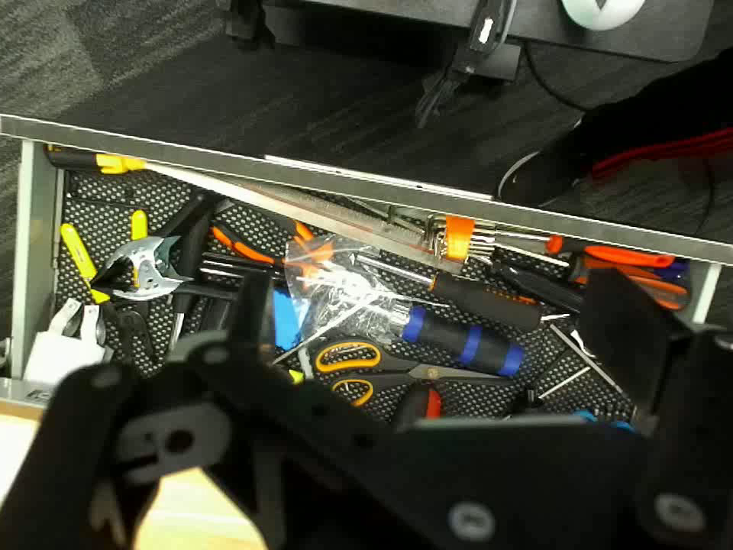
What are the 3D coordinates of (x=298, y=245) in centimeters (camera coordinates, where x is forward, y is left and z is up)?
(57.5, 7.0, 3.0)

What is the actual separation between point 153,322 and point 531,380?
1.365 ft

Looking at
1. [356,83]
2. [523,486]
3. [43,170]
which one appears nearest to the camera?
[523,486]

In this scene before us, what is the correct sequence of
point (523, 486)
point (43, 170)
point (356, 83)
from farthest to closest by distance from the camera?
point (356, 83) > point (43, 170) > point (523, 486)

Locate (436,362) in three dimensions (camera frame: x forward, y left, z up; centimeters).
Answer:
(60.3, -7.5, -9.4)

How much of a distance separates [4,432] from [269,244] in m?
0.31

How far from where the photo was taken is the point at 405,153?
4.516ft

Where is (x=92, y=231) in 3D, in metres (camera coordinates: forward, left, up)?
(0.593, 0.295, 0.047)

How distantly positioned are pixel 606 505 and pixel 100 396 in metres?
0.08

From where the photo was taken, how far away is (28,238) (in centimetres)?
56.0

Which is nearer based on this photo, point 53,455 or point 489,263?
point 53,455

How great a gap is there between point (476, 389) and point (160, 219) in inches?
15.12

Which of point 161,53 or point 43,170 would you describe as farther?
point 161,53

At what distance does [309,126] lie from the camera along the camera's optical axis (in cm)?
138.2

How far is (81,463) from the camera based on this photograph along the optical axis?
0.266 ft

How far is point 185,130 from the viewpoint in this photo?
1.40m

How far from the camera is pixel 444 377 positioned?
606 mm

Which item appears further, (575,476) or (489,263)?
(489,263)

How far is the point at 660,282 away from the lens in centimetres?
56.6

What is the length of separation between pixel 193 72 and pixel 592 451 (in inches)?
57.86

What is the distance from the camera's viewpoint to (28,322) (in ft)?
1.91

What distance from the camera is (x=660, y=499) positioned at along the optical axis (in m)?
0.07

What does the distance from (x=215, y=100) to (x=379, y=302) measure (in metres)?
1.00
